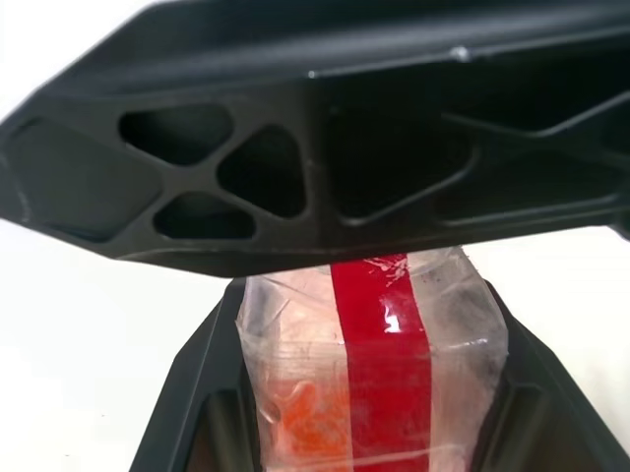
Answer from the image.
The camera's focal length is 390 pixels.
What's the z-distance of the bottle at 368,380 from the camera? The camera is 2.3 inches from the bottle at 368,380.
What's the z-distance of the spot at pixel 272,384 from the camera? The camera is 2.4 inches from the spot at pixel 272,384.
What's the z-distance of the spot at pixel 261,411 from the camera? The camera is 2.5 inches from the spot at pixel 261,411.
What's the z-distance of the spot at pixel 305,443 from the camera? The camera is 2.5 inches from the spot at pixel 305,443.
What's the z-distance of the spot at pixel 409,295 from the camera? The camera is 2.4 inches from the spot at pixel 409,295.
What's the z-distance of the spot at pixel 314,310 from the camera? The camera is 2.5 inches from the spot at pixel 314,310.
